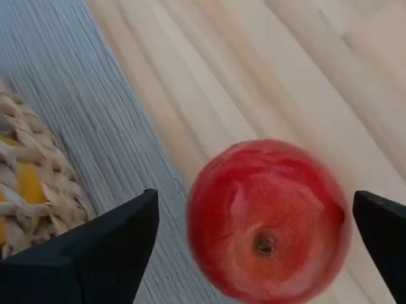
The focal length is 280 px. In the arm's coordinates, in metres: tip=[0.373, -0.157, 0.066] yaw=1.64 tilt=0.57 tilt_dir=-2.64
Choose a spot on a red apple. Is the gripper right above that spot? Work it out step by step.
Red apple: pixel (261, 223)
Where the gripper would land: (261, 200)
Error right in the image ≈ -0.001 m
Error up in the image ≈ -0.009 m
Image right, in the arm's axes = (cos(yaw), sin(yaw)) = (cos(1.64), sin(1.64)) = (-0.069, 0.998)
Image up, in the arm's axes = (-sin(yaw), cos(yaw)) = (-0.998, -0.069)
Move = error right × image right + error up × image up = -0.001 × (-0.069, 0.998) + (-0.009) × (-0.998, -0.069) = (0.009, 0.000) m
New position = tip + move = (0.373, -0.157) + (0.009, 0.000) = (0.382, -0.157) m
Length of the move = √(0.009² + 0.000²) = 0.009 m
Lined up (within 0.02 m)? 0.009 < 0.02, so yes
